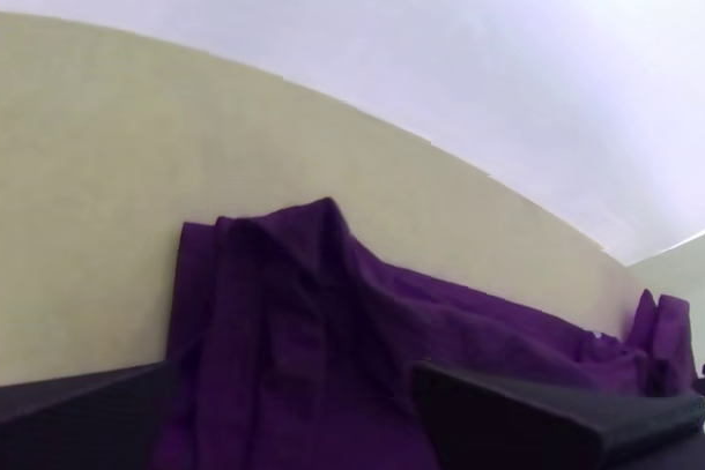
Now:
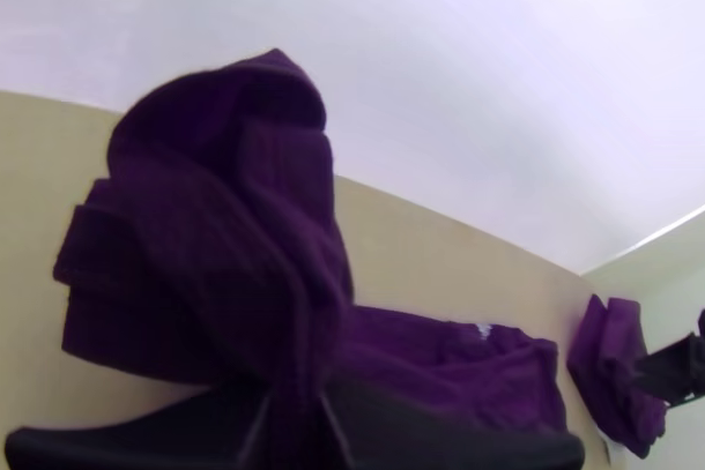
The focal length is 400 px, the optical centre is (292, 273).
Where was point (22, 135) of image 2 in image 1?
[41, 63]
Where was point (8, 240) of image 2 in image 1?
[13, 185]
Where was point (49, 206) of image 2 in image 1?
[68, 143]
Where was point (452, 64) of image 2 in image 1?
[530, 26]
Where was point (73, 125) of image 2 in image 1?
[104, 53]
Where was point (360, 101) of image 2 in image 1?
[429, 57]
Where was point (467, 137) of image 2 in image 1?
[536, 110]
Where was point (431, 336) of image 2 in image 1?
[509, 324]
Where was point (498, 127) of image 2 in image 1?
[568, 102]
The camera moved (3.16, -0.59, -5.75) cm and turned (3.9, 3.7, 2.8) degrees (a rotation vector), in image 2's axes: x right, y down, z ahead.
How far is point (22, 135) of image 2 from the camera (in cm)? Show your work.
Match in image 1: (41, 63)
Lens distortion: too large to triangulate
Depth ≈ 25.0 cm
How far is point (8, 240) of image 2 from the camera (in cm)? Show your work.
Match in image 1: (13, 185)
Lens distortion: too large to triangulate
Depth ≈ 22.1 cm
